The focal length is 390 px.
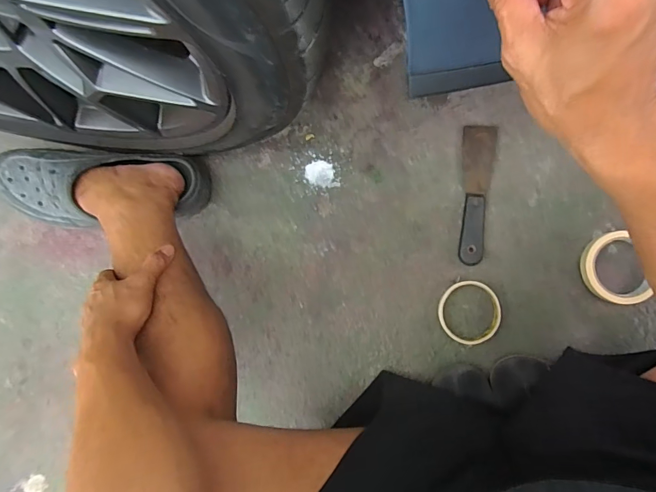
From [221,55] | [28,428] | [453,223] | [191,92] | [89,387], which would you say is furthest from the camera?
[28,428]

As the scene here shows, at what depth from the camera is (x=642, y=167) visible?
0.209 m

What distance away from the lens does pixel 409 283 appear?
56.1 cm

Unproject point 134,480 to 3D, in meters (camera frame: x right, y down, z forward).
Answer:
(-0.138, 0.169, 0.299)

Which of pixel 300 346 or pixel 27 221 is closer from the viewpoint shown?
pixel 300 346

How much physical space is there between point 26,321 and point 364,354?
0.530 metres

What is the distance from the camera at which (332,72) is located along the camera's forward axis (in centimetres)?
59.9

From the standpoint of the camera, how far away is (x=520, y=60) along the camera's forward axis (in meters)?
0.216

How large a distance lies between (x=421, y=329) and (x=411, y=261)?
9.7cm

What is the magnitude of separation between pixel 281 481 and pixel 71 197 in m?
0.439

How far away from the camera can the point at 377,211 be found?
0.570 m

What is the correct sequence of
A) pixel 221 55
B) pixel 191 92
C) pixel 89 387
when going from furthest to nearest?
1. pixel 191 92
2. pixel 89 387
3. pixel 221 55

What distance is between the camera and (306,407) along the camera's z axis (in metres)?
0.569

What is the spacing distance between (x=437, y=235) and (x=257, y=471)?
36.4 centimetres

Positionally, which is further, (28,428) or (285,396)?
(28,428)

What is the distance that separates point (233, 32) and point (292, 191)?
1.098ft

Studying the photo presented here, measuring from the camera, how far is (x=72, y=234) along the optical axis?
65.8 centimetres

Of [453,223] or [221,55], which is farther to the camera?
[453,223]

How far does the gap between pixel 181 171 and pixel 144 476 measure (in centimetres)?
40.4

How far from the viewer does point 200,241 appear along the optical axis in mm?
621

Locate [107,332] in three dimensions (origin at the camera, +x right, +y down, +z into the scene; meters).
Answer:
(-0.209, 0.083, 0.398)

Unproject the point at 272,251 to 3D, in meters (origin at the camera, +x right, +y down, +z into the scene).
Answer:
(-0.080, 0.009, 0.596)

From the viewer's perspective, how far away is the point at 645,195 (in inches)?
8.44
